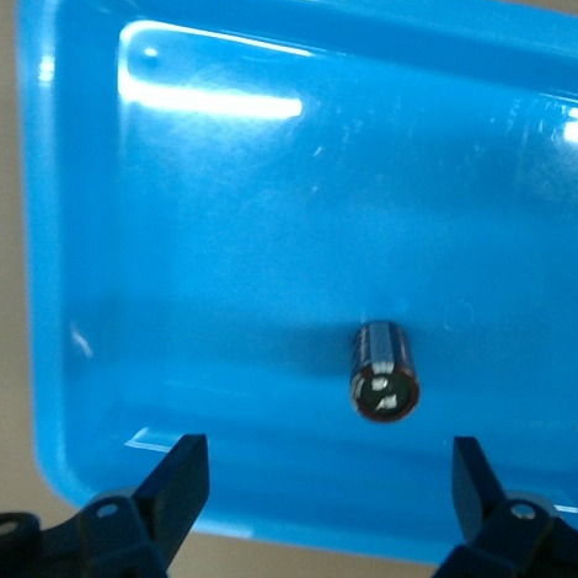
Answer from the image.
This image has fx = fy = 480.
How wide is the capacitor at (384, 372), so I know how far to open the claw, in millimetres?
27 millimetres
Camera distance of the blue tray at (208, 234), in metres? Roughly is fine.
0.23 metres
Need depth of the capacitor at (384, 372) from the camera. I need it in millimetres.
199 millimetres
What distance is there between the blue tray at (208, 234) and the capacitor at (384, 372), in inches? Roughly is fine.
4 inches
